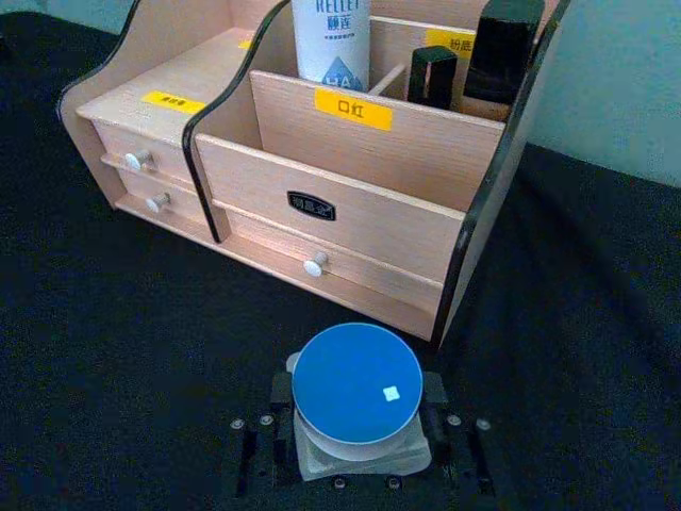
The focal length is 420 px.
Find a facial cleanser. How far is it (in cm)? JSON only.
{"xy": [331, 42], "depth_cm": 23.0}
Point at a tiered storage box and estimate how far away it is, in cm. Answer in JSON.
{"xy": [417, 166], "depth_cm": 24.5}
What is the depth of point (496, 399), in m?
0.219
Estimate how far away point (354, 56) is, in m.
0.240
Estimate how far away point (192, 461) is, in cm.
20.6
